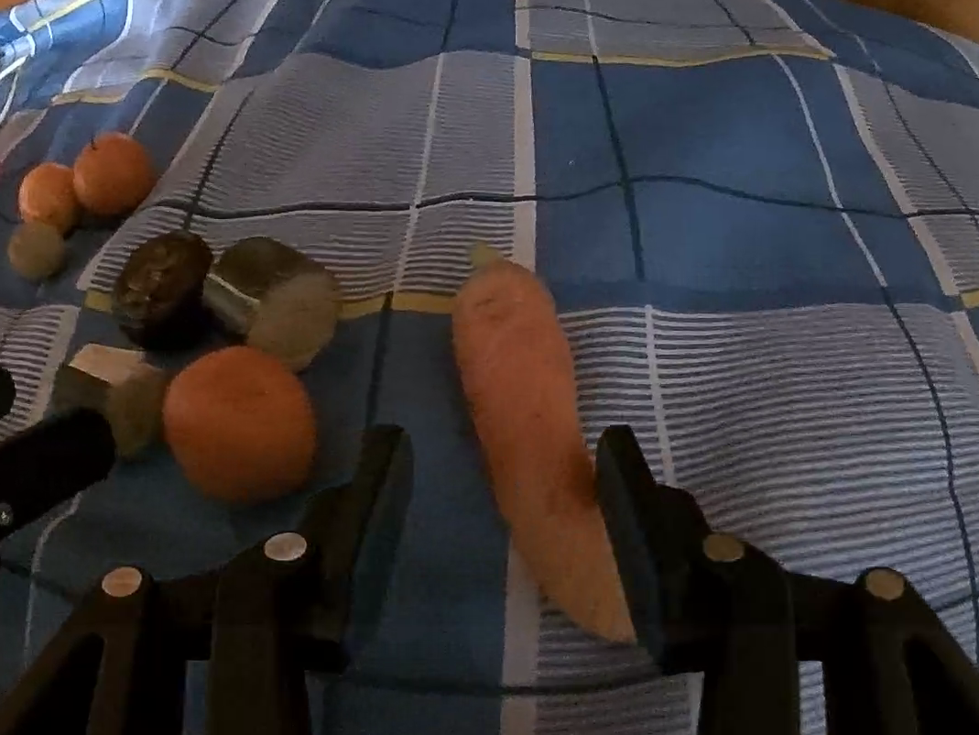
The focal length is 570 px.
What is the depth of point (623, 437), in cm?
10.7
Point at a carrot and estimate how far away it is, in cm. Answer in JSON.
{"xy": [512, 351], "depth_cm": 13.6}
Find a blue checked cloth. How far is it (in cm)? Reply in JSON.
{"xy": [863, 309], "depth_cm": 16.5}
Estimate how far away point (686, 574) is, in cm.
7.1
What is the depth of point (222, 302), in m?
0.14
